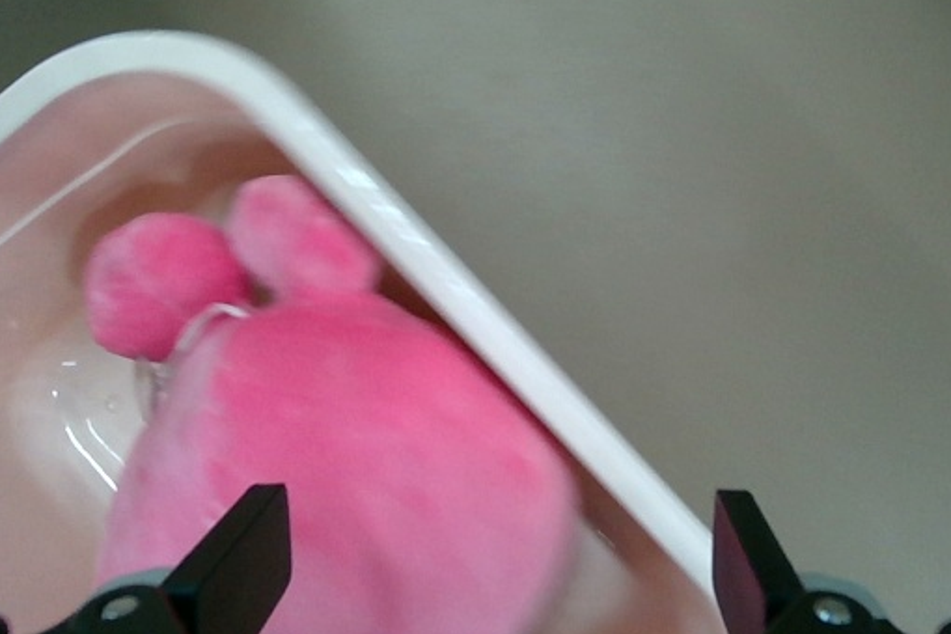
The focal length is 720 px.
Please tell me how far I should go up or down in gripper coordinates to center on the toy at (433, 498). down: 28 mm
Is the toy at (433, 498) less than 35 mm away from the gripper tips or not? no
